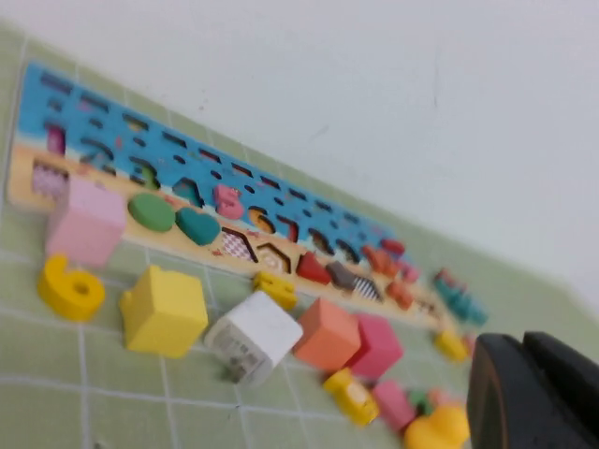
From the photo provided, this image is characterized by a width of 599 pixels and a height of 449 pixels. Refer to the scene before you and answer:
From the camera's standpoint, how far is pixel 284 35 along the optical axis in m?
0.617

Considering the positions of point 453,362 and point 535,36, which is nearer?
point 453,362

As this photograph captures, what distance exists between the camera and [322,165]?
0.745 meters

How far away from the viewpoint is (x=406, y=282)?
675 millimetres

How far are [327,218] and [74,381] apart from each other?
1.288ft

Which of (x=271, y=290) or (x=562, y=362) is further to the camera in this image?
(x=271, y=290)

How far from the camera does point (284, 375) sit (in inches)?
16.04

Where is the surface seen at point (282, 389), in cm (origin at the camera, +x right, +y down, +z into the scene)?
(-1.4, 11.1, 39.5)

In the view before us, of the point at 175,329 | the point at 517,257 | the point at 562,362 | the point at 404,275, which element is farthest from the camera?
the point at 517,257

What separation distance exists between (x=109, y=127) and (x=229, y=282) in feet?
0.610

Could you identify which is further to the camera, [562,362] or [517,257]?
[517,257]

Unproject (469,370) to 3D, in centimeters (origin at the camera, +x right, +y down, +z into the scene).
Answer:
(17.6, 14.9, 60.5)

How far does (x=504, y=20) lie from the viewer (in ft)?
2.279

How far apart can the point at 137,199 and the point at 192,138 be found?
0.177 m

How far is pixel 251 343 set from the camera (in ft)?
1.197

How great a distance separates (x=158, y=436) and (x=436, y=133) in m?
0.585

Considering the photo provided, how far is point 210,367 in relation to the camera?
368 millimetres

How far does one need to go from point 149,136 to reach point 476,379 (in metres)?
0.481

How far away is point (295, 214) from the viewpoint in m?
0.609

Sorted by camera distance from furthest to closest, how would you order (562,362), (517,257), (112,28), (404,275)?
(517,257) > (404,275) > (112,28) > (562,362)

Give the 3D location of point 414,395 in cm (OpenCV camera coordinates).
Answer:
(9.3, 13.7, 47.4)

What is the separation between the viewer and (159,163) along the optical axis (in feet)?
1.701

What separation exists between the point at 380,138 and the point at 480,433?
661mm
